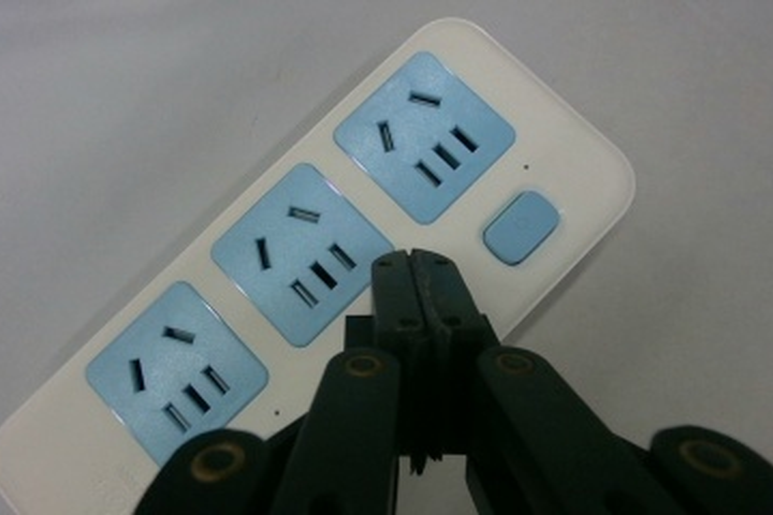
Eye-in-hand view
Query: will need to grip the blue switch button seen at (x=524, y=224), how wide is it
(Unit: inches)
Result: Approximately 0.4 in.
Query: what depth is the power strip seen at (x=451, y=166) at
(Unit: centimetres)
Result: Somewhere near 11.6 cm.
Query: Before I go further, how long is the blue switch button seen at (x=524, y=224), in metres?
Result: It's 0.018 m long.
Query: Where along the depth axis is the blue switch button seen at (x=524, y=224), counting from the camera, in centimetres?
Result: 11.2 cm, roughly.
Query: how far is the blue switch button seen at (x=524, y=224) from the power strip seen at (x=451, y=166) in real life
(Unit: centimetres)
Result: Best guess: 2.3 cm.
